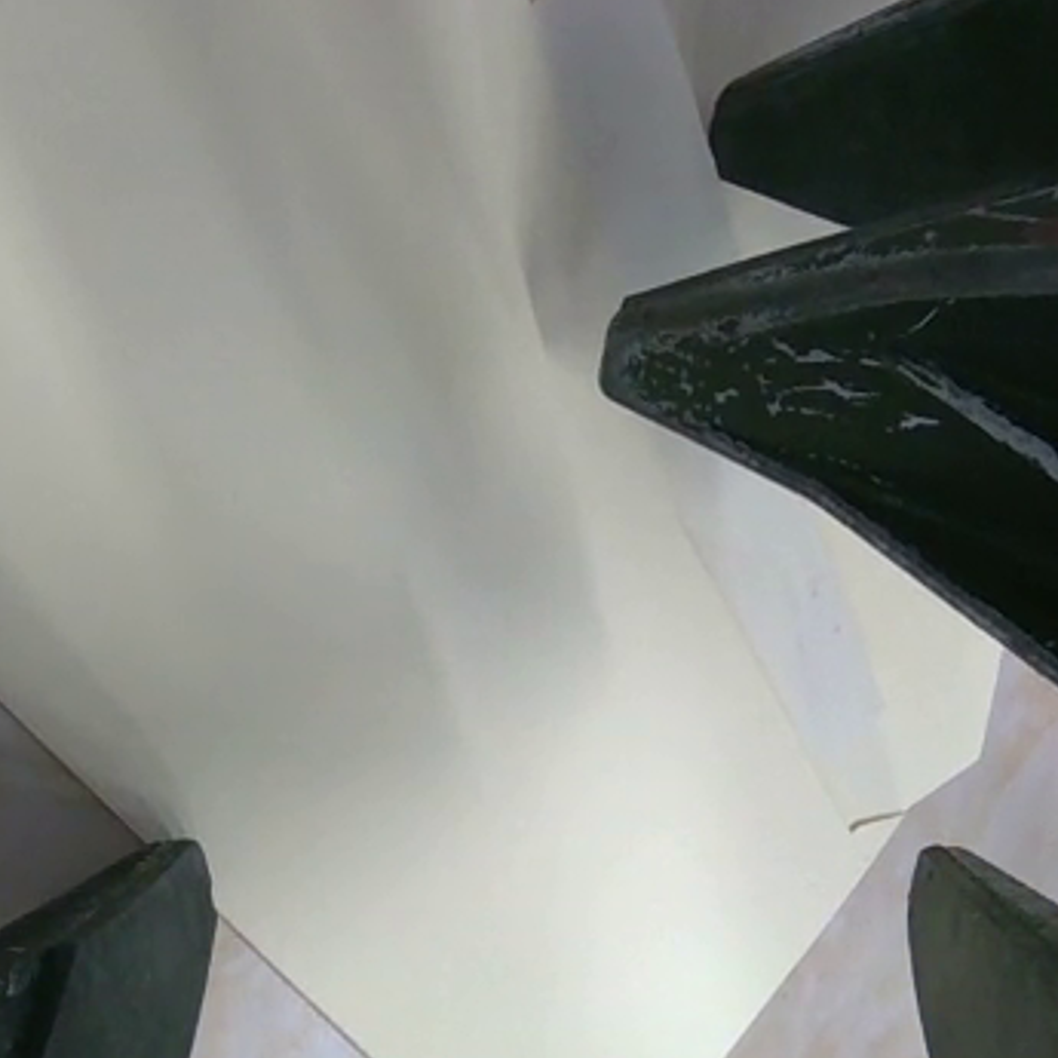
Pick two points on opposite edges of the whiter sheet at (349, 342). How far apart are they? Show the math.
Actual span ≈ 8.8 cm
Edge pixels: (3, 701), (553, 132)
Span in the image = sqrt((553 - 3)^2 + (701 - 132)^2) = 791 px
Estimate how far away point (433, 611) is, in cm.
16.6
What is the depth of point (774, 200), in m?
0.172
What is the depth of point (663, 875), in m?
0.222
